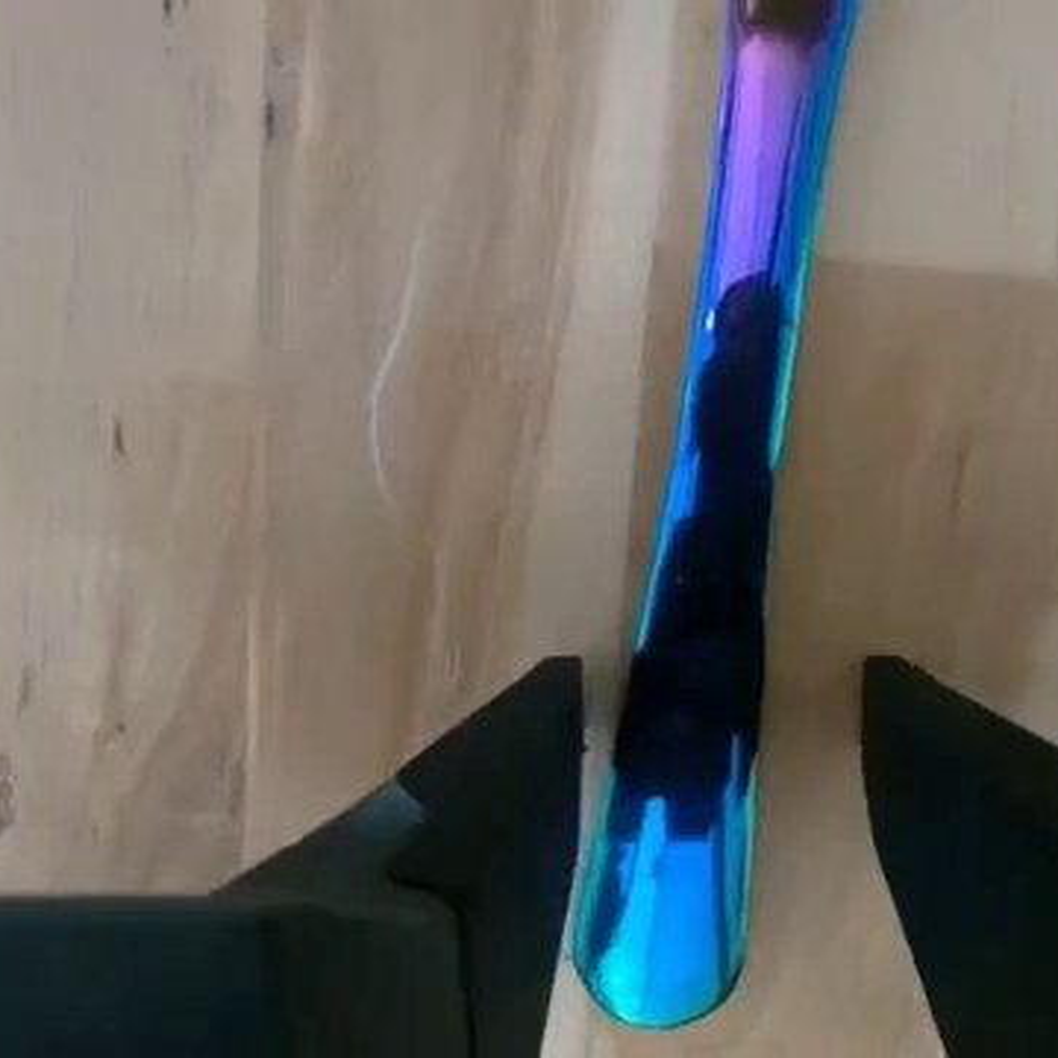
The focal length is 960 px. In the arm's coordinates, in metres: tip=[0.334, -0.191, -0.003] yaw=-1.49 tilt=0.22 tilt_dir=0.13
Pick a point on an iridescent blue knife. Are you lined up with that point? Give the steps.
Iridescent blue knife: pixel (662, 927)
Where the gripper would land: (728, 704)
Offset right in the picture ≈ -0.008 m
Offset up in the picture ≈ -0.025 m
Picture right, in the arm's axes = (cos(yaw), sin(yaw)) = (cos(-1.49), sin(-1.49)) = (0.081, -0.997)
Picture up, in the arm's axes = (-sin(yaw), cos(yaw)) = (0.997, 0.081)
Move = offset right × picture right + offset up × picture up = -0.008 × (0.081, -0.997) + (-0.025) × (0.997, 0.081) = (-0.026, 0.006) m
Target = tip + move = (0.334, -0.191) + (-0.026, 0.006) = (0.308, -0.185) m
Distance to move = √((-0.026)² + 0.006²) = 0.027 m
Lined up (within 0.02 m)? 0.027 ≥ 0.02, so no
